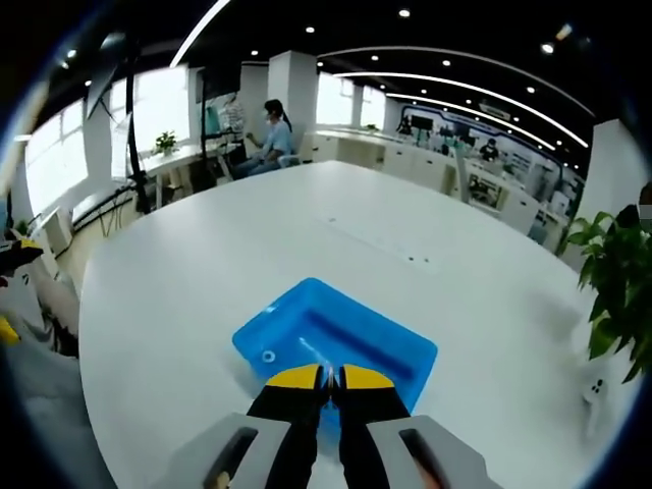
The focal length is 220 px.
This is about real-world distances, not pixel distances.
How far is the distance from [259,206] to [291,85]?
12.388 ft

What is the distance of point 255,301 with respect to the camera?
0.933 feet

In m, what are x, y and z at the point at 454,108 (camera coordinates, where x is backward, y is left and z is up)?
(-3.683, -3.154, 3.791)

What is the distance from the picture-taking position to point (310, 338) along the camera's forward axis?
24.4 centimetres

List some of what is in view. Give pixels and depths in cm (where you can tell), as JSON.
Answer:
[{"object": "potted plant", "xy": [611, 276]}, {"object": "small washer", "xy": [267, 357], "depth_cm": 21.8}, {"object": "container", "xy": [336, 341], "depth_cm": 24.2}]

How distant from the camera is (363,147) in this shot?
3101 millimetres

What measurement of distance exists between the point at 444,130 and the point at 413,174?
3.332 m

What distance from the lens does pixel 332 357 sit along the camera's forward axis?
22.5 centimetres

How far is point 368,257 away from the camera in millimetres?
383

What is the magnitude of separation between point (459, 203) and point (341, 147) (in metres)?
2.571

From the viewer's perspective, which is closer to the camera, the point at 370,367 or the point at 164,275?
the point at 370,367

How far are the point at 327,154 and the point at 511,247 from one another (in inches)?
115.41

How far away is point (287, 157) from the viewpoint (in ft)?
6.347

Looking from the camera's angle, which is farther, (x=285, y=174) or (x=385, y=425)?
(x=285, y=174)

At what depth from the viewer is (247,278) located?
31.8 cm

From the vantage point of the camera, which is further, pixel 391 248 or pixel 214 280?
pixel 391 248

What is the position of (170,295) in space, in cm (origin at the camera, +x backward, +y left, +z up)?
(-27.0, 24.9, -5.6)

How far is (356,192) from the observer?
65.6cm
